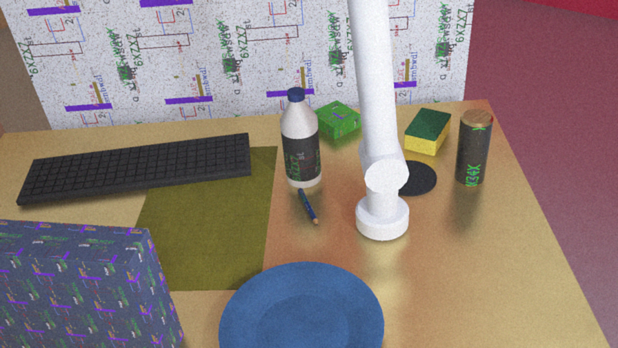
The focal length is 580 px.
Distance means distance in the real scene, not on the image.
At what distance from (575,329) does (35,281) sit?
27.56 inches

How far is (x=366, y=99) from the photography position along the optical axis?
31.32 inches

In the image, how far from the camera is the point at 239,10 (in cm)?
133.7

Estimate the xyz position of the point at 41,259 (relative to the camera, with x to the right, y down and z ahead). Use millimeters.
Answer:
(-308, 99, 668)

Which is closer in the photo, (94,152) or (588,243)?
(94,152)

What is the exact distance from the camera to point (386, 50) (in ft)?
2.469

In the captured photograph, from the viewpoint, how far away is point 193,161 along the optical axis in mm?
1116

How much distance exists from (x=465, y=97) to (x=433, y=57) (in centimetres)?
136.4

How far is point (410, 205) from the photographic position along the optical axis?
1.002 metres

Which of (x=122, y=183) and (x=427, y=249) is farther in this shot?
(x=122, y=183)

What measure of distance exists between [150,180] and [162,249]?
0.176 meters

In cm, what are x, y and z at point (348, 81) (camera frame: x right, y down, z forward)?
(10.0, -23.3, 145.8)

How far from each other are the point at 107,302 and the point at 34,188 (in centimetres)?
49.4

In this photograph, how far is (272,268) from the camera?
87.9 centimetres

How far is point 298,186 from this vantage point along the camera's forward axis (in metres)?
1.058

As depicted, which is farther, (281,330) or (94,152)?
(94,152)

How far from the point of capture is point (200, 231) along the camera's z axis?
38.83 inches
